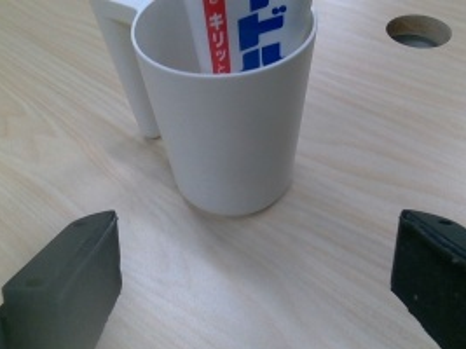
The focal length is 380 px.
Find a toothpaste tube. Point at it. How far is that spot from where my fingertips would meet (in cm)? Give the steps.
Where the fingertips would meet: pixel (252, 231), depth ≈ 11.2 cm
Toothpaste tube: pixel (246, 30), depth ≈ 14.0 cm
Forward = object depth − fingertip depth = 14.0 − 11.2 = 2.8 cm
Right of the fingertips ≈ 0.0 cm
Down from the fingertips ≈ -7.3 cm
Total distance = √(forward² + right² + down²) = √(2.8² + 0.0² + (-7.3)²) = 7.8 cm
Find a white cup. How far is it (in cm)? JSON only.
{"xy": [227, 116], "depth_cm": 14.7}
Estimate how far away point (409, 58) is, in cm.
28.5
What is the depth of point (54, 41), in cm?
34.1
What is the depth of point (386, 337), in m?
0.173
